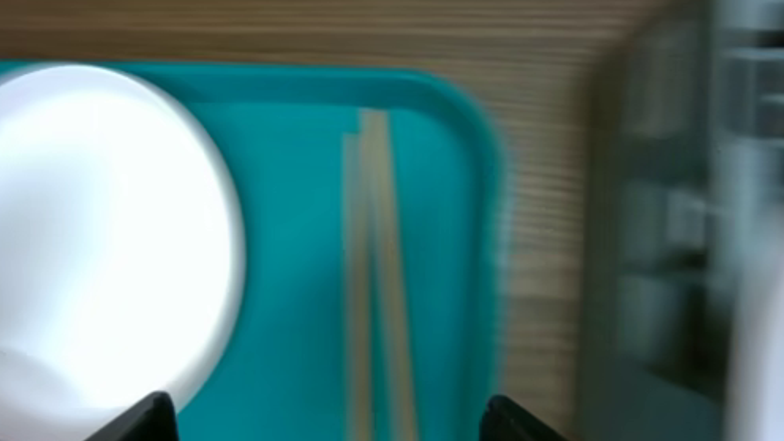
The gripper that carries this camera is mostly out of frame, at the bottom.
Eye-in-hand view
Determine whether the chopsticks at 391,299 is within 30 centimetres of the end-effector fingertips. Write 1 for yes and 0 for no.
1
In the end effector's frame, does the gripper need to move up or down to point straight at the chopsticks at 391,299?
down
